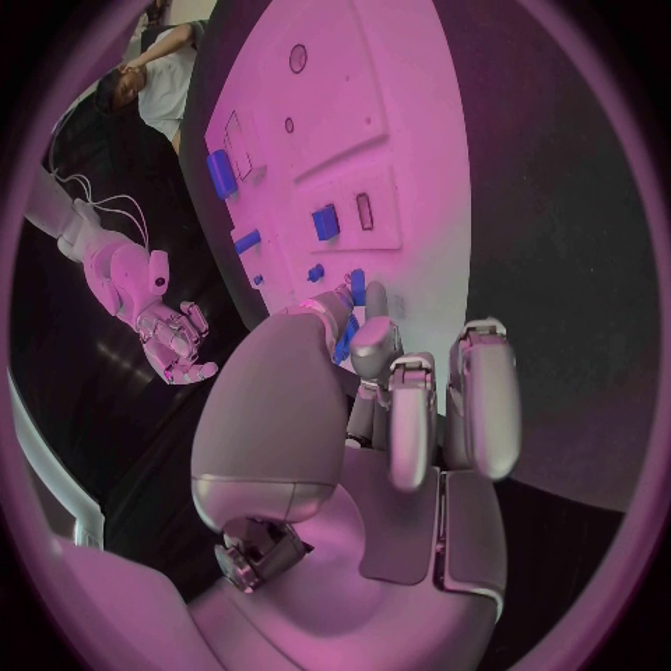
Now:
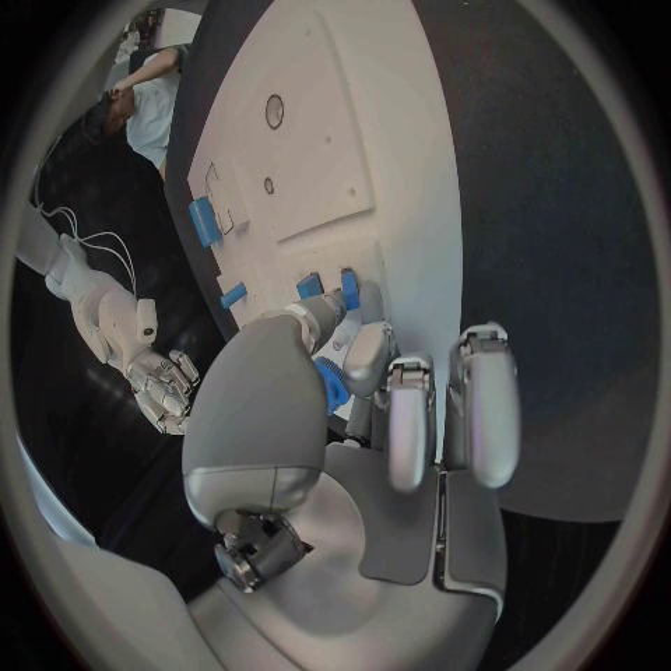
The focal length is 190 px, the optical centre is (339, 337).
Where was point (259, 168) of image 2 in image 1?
[280, 110]
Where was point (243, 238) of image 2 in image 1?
[260, 184]
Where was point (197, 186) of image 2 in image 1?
[215, 140]
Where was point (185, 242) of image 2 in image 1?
[199, 204]
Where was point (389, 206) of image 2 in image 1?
[402, 133]
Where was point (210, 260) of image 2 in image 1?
[224, 215]
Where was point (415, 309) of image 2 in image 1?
[429, 233]
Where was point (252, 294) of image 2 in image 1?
[266, 240]
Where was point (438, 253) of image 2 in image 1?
[449, 175]
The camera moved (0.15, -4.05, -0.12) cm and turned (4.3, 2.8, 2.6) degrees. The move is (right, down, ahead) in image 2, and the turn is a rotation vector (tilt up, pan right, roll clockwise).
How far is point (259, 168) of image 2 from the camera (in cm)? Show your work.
In image 1: (280, 110)
Lens distortion: too large to triangulate
Depth ~ 14.3 cm
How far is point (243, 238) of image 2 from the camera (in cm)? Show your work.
In image 1: (260, 184)
Lens distortion: too large to triangulate
Depth ~ 21.5 cm
